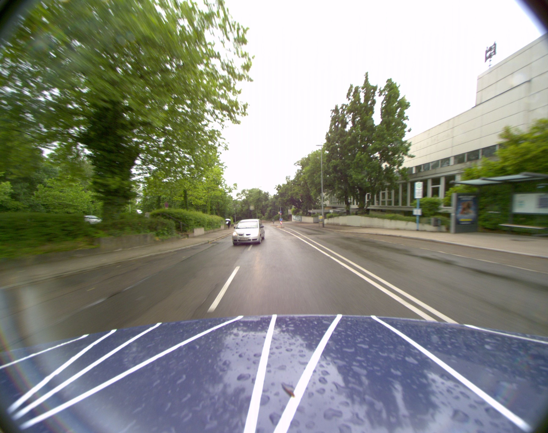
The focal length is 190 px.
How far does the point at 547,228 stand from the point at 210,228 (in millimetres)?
24611

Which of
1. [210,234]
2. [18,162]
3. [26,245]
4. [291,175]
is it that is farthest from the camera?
[291,175]

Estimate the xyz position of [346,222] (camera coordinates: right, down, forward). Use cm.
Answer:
(954, 56, 2570)

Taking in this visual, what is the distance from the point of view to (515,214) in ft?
30.9

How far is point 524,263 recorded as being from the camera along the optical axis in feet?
19.1

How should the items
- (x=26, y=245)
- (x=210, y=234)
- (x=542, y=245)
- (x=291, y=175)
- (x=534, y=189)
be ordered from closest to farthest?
(x=26, y=245) → (x=542, y=245) → (x=534, y=189) → (x=210, y=234) → (x=291, y=175)

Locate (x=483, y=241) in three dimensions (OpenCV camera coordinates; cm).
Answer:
(983, 107, 908)

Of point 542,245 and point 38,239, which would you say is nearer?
point 38,239

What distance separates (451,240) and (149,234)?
16.4 m

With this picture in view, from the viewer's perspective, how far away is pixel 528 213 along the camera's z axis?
8999 millimetres

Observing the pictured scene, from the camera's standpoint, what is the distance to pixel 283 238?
1523cm

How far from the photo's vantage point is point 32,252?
6798 millimetres

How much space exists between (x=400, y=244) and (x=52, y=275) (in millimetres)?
14086

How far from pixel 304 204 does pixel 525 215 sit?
39.0 meters

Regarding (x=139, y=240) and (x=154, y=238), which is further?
(x=154, y=238)

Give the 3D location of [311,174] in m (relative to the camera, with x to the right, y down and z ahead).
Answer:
(5.48, -6.64, 28.86)

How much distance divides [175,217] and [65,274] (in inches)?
404

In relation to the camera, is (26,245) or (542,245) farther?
(542,245)

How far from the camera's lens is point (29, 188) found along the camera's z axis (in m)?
43.3

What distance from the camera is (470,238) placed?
1002cm

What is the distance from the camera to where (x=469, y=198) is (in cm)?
1092

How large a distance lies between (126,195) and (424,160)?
1301 inches

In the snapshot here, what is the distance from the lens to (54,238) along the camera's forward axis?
750 centimetres
